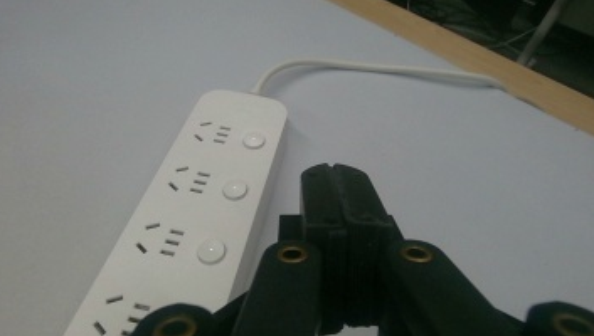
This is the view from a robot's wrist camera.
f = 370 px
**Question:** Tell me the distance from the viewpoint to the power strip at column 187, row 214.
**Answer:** 21.1 centimeters.

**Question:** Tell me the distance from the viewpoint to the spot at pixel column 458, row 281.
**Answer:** 6.3 centimeters.

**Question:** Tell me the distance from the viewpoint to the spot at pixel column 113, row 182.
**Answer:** 25.6 centimeters.

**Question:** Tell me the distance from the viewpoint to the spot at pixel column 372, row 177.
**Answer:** 28.4 centimeters.

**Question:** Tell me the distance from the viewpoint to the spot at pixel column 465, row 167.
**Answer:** 30.1 centimeters.

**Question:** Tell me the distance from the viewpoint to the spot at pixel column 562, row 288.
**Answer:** 24.0 centimeters.

